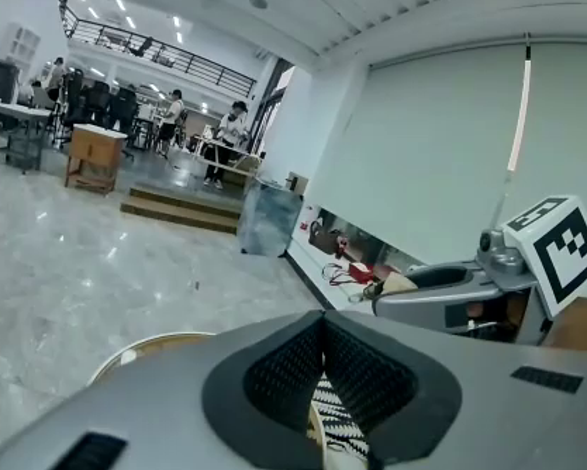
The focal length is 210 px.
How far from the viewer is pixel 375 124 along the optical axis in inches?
71.86

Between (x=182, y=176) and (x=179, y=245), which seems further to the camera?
(x=182, y=176)

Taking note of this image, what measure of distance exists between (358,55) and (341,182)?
1551mm

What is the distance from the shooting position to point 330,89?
2285mm

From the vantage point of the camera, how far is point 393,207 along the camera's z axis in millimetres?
1581

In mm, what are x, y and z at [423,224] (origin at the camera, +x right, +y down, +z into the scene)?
(921, -59, 1354)

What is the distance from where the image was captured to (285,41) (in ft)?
7.688

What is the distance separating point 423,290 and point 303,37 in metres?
3.449

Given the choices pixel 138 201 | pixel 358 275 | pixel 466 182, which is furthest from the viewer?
pixel 138 201

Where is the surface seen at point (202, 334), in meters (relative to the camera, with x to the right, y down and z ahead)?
(-0.307, 0.334, 0.674)

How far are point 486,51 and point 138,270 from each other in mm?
3106

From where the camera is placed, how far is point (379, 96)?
179.4 cm

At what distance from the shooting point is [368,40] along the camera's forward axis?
62.85 inches

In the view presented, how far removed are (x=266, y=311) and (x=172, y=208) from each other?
179.8 centimetres

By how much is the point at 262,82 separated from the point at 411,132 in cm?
428.6

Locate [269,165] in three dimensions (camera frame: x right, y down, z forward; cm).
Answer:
(-41.7, -116.2, 344.9)

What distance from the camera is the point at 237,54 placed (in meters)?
4.022

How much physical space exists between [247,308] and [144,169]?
2.919 meters

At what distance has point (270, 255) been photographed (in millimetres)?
2471

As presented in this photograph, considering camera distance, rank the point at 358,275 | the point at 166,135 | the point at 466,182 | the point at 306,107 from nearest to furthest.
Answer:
the point at 466,182, the point at 358,275, the point at 306,107, the point at 166,135

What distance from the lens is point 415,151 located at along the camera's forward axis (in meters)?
1.434

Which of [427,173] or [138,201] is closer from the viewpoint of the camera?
[427,173]

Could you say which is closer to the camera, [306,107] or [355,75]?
[355,75]
